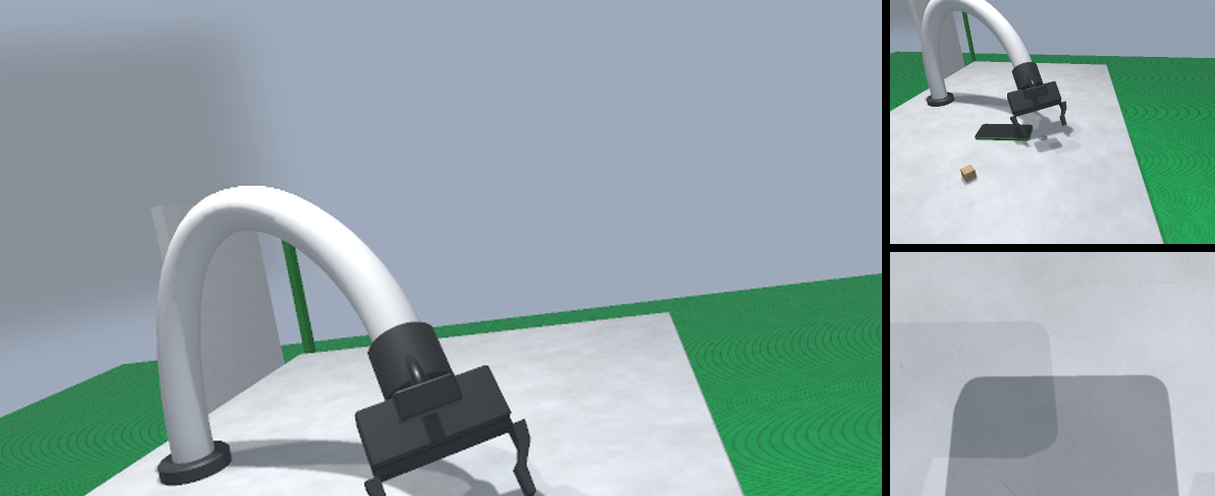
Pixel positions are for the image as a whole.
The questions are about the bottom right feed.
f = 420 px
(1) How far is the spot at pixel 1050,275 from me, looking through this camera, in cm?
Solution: 15 cm, roughly.
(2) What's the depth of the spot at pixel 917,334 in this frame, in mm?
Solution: Close to 145 mm.
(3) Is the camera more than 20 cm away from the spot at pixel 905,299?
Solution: No.
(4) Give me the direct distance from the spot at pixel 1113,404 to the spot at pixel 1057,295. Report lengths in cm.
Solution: ~4 cm
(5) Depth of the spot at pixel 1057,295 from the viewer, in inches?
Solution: Approximately 6 in.
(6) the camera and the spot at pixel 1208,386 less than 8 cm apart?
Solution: No.
